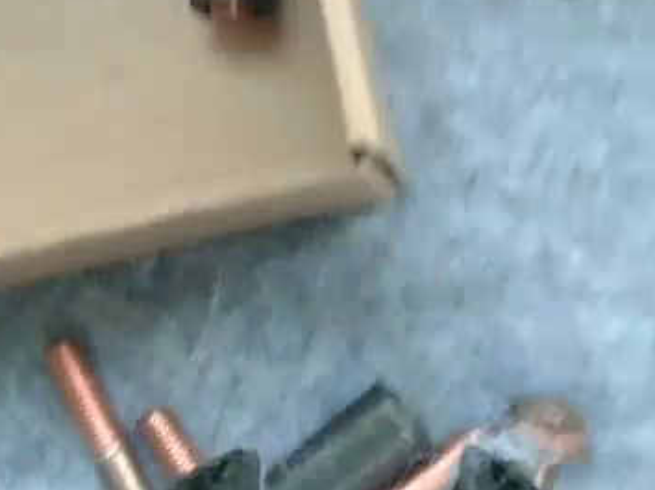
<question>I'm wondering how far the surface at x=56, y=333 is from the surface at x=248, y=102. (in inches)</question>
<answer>Approximately 2.8 in</answer>
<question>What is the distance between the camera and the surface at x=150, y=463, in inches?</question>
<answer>Approximately 7.5 in</answer>
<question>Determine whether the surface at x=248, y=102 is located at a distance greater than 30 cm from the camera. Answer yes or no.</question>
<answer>No</answer>
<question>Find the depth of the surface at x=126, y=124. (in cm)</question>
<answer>Approximately 19.3 cm</answer>
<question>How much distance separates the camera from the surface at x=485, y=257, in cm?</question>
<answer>Approximately 17.9 cm</answer>
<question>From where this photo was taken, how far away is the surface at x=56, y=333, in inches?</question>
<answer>Approximately 7.7 in</answer>
